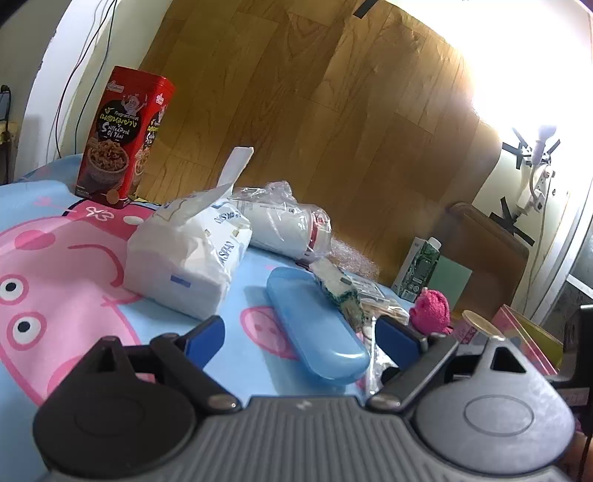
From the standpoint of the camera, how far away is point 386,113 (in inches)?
17.96

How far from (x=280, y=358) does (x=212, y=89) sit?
46.4 centimetres

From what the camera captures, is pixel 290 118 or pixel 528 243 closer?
pixel 290 118

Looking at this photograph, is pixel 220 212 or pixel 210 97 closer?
pixel 220 212

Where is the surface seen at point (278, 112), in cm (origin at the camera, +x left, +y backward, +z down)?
(4.5, -45.2, -25.6)

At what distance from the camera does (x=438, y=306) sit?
362 millimetres

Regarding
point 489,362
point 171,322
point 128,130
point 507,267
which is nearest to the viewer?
point 489,362

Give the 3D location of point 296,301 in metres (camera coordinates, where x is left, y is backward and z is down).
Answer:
(0.007, -0.249, 0.043)

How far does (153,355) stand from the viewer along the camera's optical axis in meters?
0.080

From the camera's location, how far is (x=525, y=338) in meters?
0.343

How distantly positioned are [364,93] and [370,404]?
0.518 m

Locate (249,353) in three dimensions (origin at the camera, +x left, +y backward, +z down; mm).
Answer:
(42, -199, 75)

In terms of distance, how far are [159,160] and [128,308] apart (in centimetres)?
37.6

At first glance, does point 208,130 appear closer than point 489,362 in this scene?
No

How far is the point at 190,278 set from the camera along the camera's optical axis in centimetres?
19.3

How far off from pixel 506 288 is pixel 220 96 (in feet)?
2.685

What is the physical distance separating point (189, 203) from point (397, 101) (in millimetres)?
442

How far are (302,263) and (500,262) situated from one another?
1.708 feet

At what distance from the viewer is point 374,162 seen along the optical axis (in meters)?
0.494

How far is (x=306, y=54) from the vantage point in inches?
16.11

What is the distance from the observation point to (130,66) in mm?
373

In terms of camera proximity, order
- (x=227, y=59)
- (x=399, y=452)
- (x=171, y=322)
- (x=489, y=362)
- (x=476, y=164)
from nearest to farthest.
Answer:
1. (x=399, y=452)
2. (x=489, y=362)
3. (x=171, y=322)
4. (x=227, y=59)
5. (x=476, y=164)

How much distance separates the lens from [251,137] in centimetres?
46.6
